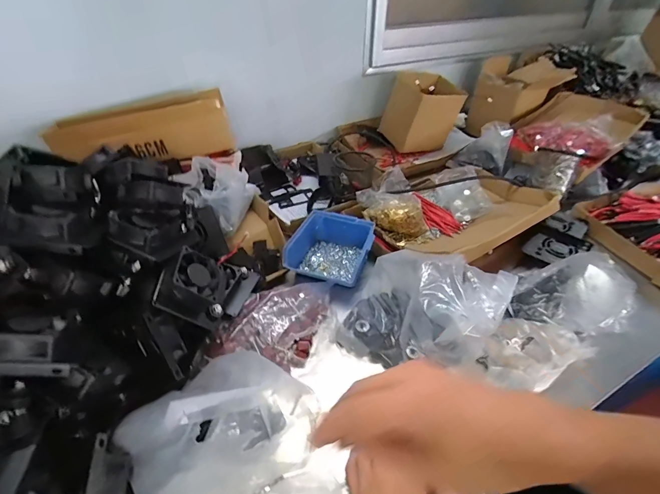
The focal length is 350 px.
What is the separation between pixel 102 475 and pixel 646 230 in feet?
2.82

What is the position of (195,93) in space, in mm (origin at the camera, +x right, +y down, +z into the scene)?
(-243, -277, 627)

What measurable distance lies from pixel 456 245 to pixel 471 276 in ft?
0.52

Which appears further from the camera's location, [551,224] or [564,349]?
[551,224]

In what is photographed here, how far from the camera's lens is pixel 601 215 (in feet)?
2.34

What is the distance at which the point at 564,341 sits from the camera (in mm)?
455

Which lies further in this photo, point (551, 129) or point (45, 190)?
point (551, 129)

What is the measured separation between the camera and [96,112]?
2.004 ft

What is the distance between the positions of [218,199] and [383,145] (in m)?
0.57

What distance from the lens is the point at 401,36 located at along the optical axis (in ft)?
4.96

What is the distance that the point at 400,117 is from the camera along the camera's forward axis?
88.3 centimetres

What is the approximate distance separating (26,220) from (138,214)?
107mm

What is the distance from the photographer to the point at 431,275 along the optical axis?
39.4cm

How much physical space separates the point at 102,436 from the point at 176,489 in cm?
9.4

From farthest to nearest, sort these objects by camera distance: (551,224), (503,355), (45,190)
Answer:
(551,224), (503,355), (45,190)

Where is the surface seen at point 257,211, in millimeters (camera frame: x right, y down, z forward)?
(-135, -66, 647)

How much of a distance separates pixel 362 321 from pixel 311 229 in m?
0.22

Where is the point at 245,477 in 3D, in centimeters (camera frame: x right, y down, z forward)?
(-8.2, 22.3, 33.4)

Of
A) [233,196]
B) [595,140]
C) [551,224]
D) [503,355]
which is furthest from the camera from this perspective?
[595,140]

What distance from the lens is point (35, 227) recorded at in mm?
360

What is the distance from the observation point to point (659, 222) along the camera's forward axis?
62.5 centimetres

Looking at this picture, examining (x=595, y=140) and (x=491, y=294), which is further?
(x=595, y=140)

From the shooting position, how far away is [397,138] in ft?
3.02
